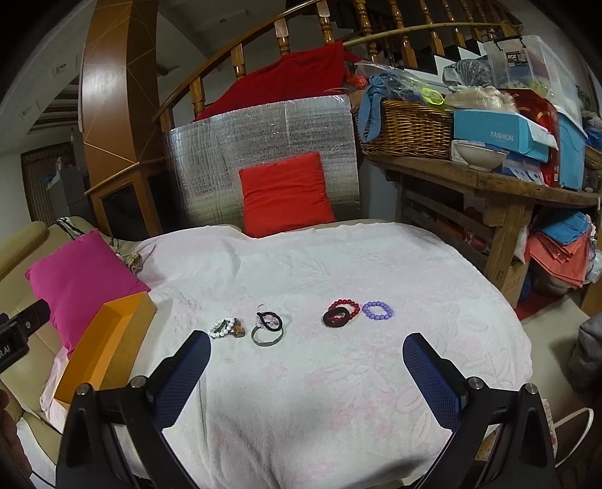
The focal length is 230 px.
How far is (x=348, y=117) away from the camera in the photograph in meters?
0.959

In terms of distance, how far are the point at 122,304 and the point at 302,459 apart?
62.2cm

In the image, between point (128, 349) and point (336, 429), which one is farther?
point (128, 349)

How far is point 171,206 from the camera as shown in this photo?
3.654ft

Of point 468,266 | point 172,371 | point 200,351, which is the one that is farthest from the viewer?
point 468,266

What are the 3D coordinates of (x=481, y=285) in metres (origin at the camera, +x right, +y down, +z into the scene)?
(0.431, 0.049, 0.445)

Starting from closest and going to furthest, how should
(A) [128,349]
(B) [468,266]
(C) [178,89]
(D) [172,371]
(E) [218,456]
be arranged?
(D) [172,371] < (E) [218,456] < (A) [128,349] < (B) [468,266] < (C) [178,89]

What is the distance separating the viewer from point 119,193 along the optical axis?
0.869 metres

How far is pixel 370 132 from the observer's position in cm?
70.7

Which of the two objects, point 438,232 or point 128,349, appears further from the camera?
point 438,232

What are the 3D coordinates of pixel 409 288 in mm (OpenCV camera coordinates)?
(236, 51, 482)

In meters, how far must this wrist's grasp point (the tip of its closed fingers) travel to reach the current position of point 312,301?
0.363

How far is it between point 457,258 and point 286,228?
2.256 ft

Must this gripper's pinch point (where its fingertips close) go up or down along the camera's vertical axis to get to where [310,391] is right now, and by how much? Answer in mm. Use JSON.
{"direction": "down", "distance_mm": 152}

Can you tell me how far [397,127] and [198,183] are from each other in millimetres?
1016

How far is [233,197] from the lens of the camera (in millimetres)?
1178

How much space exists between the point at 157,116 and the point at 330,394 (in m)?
1.491

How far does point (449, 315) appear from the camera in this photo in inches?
15.27

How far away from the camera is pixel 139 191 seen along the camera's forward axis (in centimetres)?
88.2

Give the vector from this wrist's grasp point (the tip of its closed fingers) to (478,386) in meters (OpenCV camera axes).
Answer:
(0.062, 0.007, -0.072)

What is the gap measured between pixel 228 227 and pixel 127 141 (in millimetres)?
722

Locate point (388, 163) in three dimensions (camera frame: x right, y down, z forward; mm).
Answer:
(355, -437, 872)

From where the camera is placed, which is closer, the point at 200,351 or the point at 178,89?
the point at 200,351

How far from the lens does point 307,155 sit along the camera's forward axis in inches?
42.06

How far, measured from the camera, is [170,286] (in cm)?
66.1

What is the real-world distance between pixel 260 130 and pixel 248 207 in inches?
16.05

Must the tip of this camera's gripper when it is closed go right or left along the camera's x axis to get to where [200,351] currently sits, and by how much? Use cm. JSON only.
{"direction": "left", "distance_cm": 5.0}
